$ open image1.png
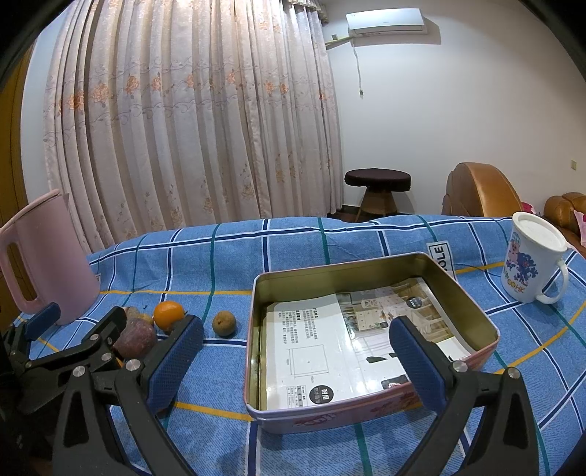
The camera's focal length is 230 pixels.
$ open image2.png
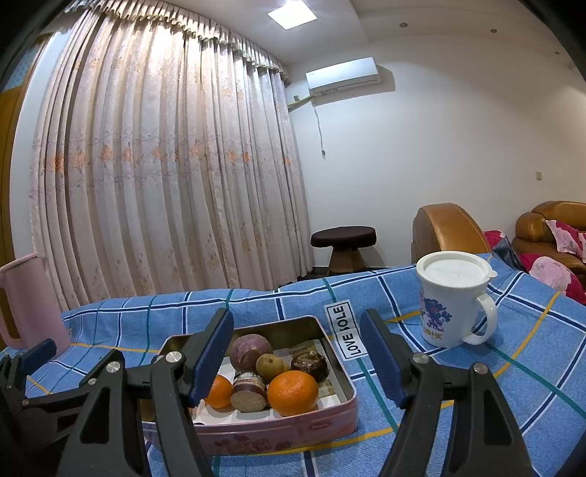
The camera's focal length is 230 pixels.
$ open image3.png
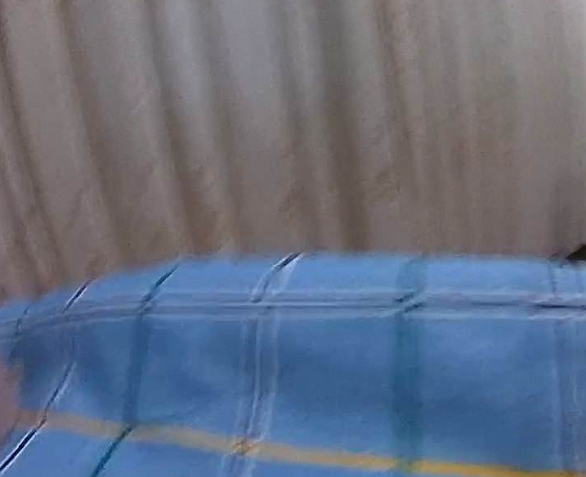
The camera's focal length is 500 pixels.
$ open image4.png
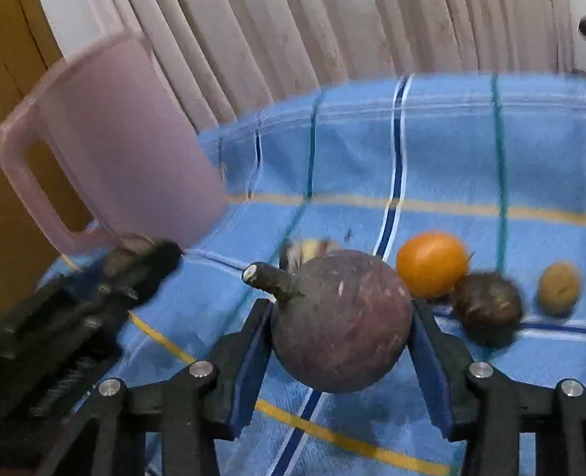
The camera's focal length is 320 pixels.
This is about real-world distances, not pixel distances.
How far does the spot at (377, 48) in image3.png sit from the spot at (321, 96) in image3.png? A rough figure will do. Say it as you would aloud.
Nineteen centimetres
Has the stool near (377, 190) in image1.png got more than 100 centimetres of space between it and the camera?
Yes
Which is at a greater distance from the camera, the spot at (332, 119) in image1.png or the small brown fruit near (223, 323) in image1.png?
The spot at (332, 119) in image1.png
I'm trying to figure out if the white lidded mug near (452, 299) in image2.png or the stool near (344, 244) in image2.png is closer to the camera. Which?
The white lidded mug
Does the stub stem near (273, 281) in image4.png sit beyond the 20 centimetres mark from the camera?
No
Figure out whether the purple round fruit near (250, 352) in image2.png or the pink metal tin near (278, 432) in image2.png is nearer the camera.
The pink metal tin
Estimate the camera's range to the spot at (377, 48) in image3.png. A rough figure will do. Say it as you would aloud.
One hundred twenty centimetres
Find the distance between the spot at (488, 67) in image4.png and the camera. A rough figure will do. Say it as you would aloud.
One hundred twelve centimetres
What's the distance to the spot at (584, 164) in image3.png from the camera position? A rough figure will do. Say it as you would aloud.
Two hundred eight centimetres
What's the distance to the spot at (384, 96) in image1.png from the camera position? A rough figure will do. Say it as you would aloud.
One hundred seventy-seven centimetres
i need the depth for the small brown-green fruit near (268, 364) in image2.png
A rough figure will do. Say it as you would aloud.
Twenty centimetres
